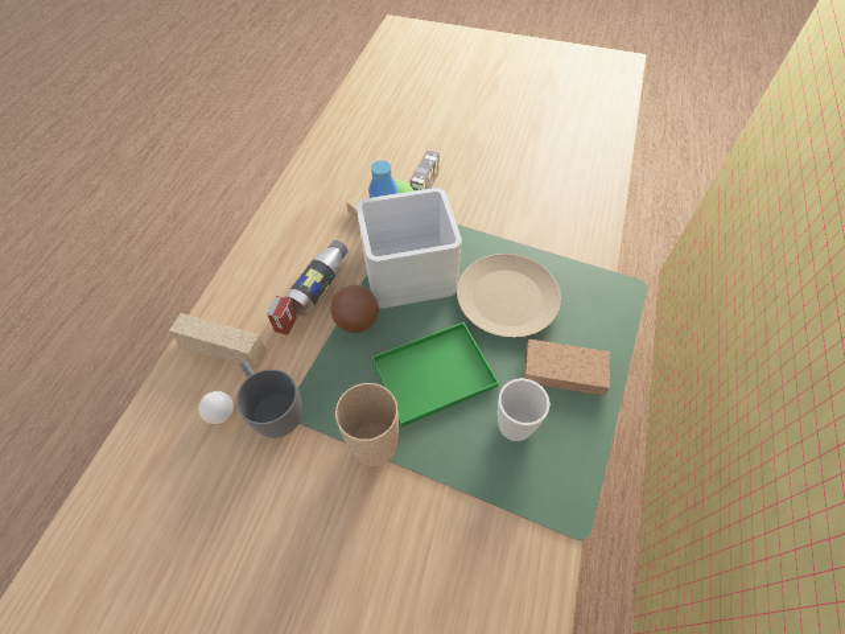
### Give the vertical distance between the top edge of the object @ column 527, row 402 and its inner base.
2.9 in

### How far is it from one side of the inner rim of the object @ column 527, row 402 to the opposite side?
2.2 in

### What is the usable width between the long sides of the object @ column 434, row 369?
4.2 in

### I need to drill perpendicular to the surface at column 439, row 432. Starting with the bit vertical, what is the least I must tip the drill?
0°

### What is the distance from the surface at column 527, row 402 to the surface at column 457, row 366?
4.5 in

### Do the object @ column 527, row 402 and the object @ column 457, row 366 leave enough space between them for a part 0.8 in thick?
yes

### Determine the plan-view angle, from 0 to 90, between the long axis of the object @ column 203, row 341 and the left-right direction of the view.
18°

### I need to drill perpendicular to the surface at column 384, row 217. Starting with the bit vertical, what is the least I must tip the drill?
90°

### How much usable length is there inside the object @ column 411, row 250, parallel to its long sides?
4.7 in

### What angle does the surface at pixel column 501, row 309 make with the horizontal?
0°

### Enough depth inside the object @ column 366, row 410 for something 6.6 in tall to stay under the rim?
no

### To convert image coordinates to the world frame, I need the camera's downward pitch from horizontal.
56°

